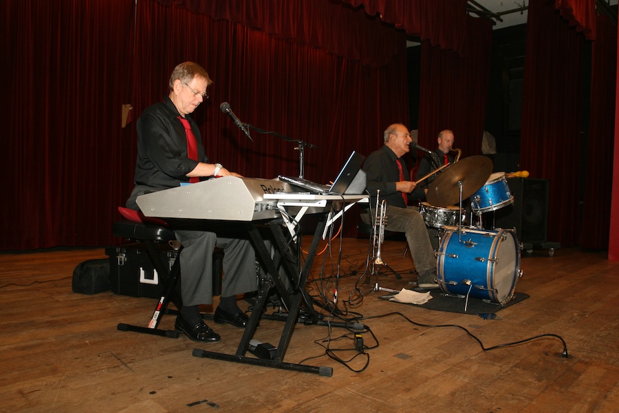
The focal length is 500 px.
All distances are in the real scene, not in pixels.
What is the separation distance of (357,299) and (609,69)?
587cm

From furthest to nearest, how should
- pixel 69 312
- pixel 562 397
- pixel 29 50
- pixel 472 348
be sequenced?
1. pixel 29 50
2. pixel 69 312
3. pixel 472 348
4. pixel 562 397

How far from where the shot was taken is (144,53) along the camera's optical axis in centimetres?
540

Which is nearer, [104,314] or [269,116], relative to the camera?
[104,314]

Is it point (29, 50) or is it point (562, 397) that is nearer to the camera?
point (562, 397)

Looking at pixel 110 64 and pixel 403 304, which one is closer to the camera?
pixel 403 304

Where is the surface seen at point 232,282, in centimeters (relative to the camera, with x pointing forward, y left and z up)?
(265, 41, -41)

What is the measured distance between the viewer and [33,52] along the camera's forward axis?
4770 millimetres

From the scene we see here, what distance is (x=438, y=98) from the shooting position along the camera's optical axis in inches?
317

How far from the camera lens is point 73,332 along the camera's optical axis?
2.44 meters

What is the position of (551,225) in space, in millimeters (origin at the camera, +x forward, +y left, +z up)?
(7332, -3585, -280)

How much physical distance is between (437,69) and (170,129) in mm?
6505

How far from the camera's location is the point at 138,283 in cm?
321

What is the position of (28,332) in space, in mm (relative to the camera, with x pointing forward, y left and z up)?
(2400, 1360, -611)

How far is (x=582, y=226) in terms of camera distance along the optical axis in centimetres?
711

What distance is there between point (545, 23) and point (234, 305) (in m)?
6.65

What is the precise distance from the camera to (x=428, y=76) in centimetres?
807

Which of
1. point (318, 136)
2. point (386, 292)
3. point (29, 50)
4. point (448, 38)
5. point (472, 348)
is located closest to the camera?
point (472, 348)

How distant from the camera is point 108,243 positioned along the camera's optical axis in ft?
17.6

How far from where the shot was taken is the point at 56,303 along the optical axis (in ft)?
9.82

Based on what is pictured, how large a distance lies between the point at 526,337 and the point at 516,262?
884 mm

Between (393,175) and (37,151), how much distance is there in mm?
3464

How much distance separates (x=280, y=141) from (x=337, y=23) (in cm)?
174
